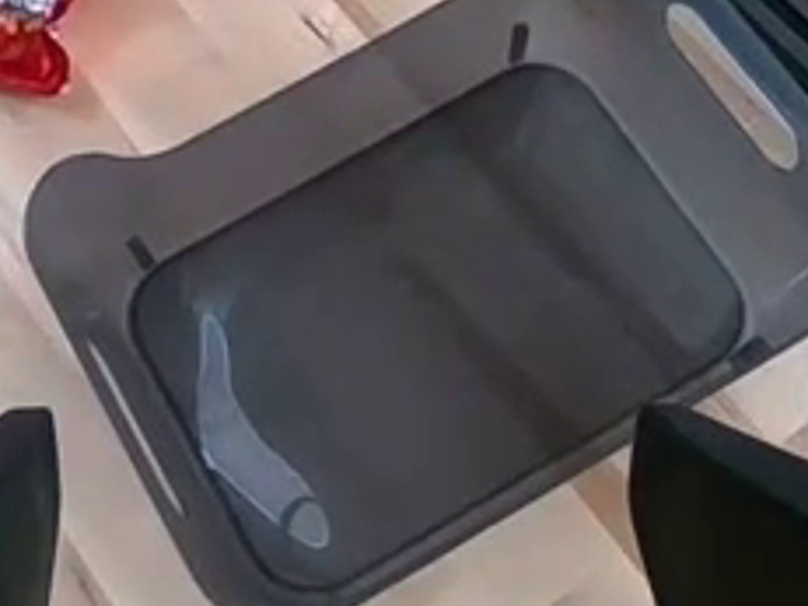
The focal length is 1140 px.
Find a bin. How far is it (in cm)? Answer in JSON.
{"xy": [459, 313], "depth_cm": 36.6}
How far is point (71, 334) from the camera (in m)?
0.299
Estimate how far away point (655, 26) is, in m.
0.334
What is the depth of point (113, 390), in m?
0.301
